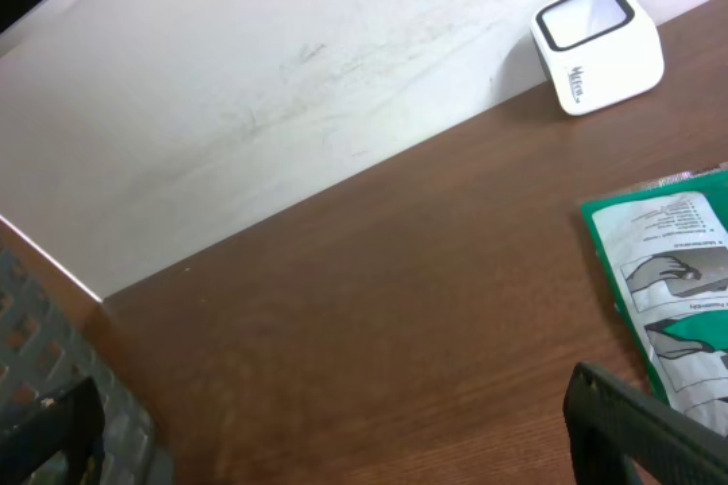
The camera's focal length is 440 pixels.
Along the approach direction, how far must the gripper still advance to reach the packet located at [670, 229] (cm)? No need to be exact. Approximately 17 cm
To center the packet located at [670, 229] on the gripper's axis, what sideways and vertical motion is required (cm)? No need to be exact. Right by 21 cm, then down by 4 cm
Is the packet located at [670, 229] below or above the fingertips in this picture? Above
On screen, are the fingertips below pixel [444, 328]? Yes
